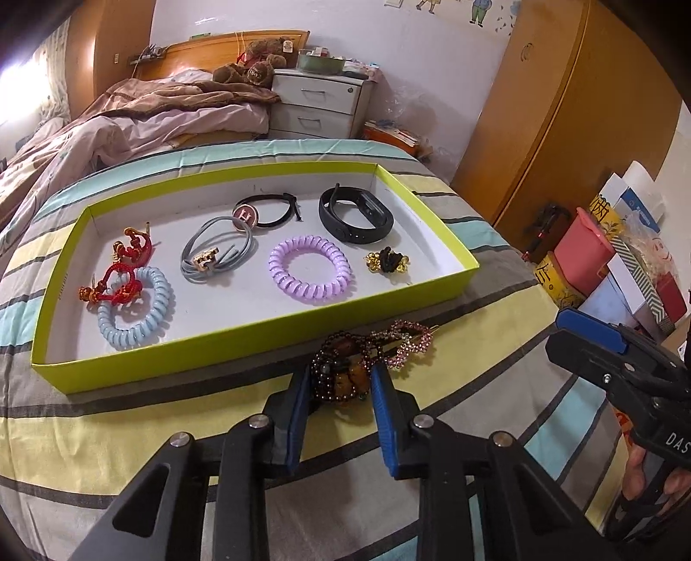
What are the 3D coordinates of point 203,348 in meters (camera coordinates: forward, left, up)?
(0.103, 0.061, -0.020)

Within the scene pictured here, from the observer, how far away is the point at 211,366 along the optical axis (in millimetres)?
120

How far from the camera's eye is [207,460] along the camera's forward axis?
63 mm

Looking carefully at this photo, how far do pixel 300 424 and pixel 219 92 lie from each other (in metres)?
1.195

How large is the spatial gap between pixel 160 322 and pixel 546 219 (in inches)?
40.01

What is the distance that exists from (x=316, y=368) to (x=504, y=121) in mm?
1231

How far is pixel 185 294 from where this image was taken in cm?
14.0

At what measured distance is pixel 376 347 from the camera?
141mm

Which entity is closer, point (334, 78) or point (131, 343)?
point (131, 343)

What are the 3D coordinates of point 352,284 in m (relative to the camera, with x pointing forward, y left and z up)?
(0.171, -0.006, 0.011)

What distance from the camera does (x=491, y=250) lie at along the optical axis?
0.787 feet

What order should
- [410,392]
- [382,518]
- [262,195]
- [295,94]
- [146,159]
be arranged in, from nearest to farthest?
[382,518] → [410,392] → [262,195] → [146,159] → [295,94]

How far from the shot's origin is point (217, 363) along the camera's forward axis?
0.392ft

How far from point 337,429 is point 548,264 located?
36.80 inches

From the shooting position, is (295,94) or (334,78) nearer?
(334,78)

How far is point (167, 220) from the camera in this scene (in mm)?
177

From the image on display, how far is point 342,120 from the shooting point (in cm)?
94.8
